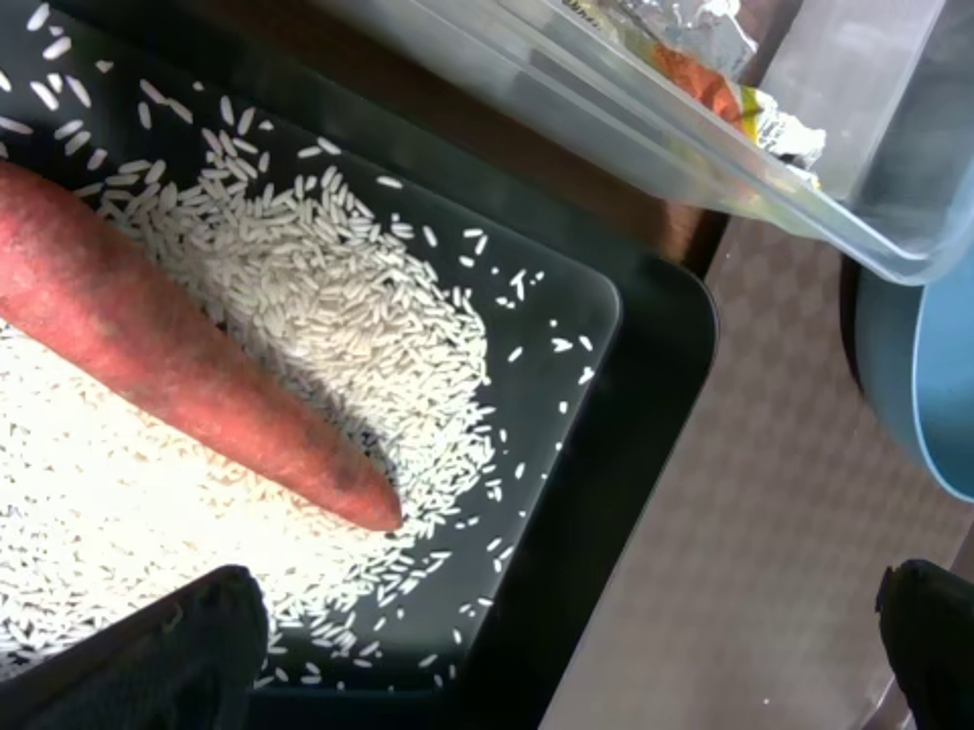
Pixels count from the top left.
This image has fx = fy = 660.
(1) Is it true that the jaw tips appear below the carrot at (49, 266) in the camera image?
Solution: yes
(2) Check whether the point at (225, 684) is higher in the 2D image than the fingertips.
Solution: no
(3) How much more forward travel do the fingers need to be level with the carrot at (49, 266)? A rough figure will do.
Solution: about 5 centimetres
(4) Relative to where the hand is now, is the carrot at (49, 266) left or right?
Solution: left
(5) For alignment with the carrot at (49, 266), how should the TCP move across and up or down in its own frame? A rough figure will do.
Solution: left 10 centimetres, up 3 centimetres
